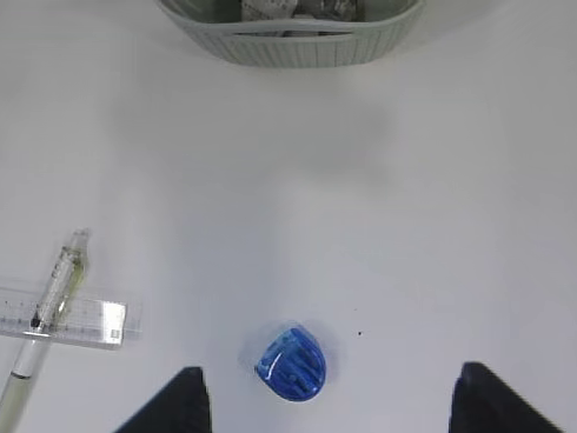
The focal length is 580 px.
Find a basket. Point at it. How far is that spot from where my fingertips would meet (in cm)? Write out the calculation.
Where the fingertips would meet: pixel (327, 381), depth: about 12.1 cm
Basket: pixel (256, 44), depth: about 29.9 cm
Forward = object depth - fingertip depth = 29.9 - 12.1 = 17.8 cm
Right of the fingertips: about -3.9 cm
Down from the fingertips: about -13.7 cm
Total distance = sqrt(forward^2 + right^2 + down^2) = sqrt(17.8^2 + (-3.9)^2 + (-13.7)^2) = 22.8 cm
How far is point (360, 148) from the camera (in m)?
0.37
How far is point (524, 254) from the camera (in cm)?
36.7
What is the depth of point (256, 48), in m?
0.31
